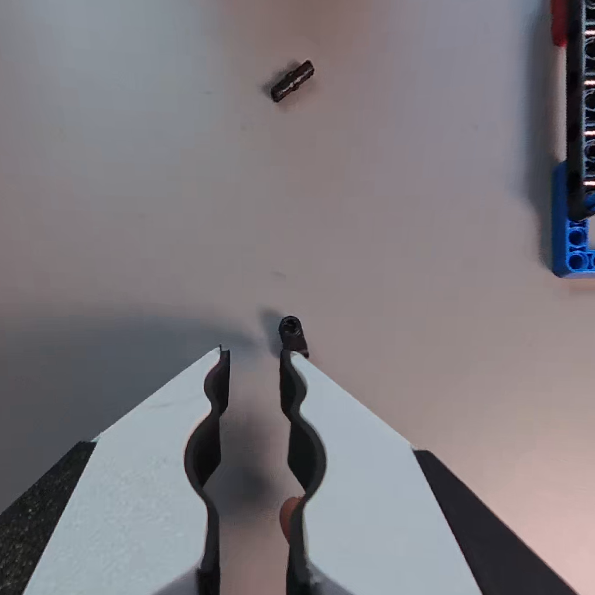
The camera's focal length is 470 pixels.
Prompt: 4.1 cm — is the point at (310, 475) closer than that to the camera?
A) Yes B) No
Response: B

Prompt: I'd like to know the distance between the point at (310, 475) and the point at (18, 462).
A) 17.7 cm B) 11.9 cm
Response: B

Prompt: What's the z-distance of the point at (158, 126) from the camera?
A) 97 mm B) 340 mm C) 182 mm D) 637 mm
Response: C

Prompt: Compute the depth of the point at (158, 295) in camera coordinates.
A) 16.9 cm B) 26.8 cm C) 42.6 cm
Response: A

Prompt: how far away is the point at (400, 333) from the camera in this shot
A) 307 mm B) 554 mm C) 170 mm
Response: C

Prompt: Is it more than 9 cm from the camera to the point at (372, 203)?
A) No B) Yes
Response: B

